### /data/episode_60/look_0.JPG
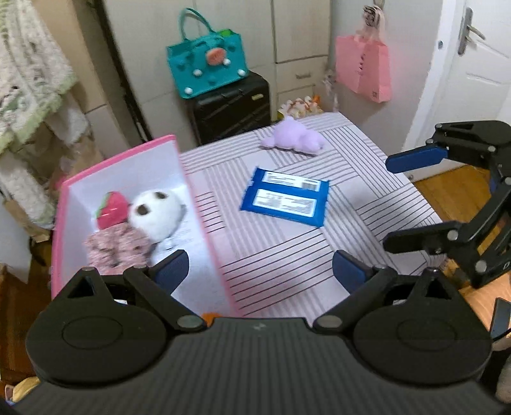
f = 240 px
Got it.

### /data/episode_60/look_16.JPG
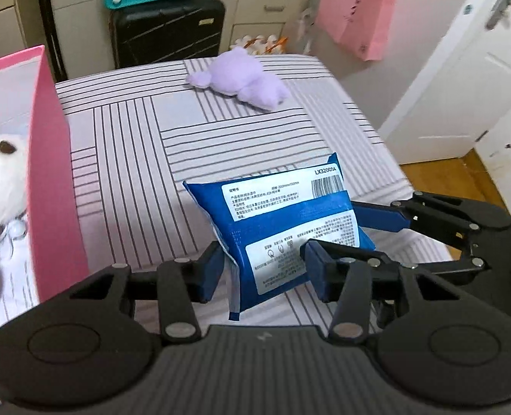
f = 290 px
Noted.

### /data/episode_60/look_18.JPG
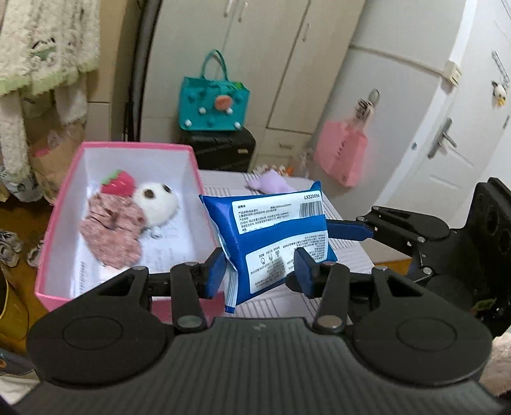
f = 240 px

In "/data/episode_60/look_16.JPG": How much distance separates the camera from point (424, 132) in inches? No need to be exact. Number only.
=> 41
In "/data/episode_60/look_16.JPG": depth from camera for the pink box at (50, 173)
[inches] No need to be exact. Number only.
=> 6
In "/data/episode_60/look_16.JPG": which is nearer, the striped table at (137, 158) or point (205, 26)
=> striped table at (137, 158)
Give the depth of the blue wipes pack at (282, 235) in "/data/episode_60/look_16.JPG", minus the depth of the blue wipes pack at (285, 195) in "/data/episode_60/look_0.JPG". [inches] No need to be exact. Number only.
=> -8
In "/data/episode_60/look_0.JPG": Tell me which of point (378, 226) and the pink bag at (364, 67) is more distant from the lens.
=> pink bag at (364, 67)
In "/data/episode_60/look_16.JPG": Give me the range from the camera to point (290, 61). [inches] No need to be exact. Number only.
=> 15
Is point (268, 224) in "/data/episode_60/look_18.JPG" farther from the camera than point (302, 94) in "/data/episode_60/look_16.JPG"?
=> no
